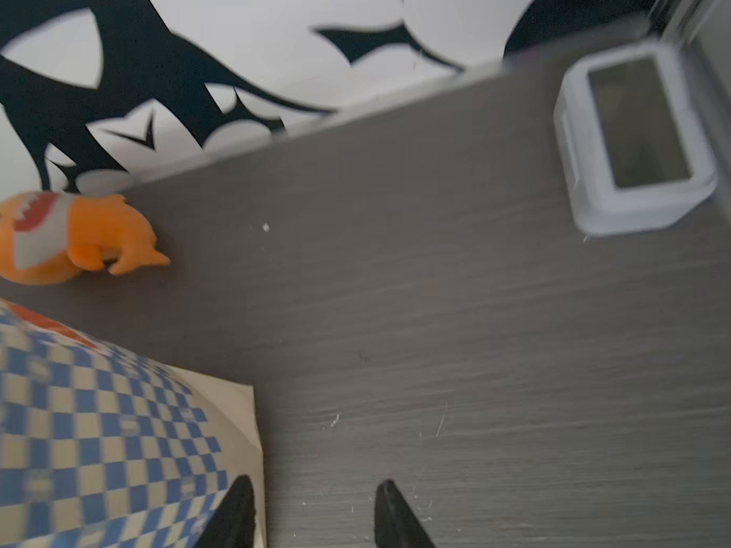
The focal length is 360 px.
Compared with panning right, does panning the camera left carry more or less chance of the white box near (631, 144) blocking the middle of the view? less
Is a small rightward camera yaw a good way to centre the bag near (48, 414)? no
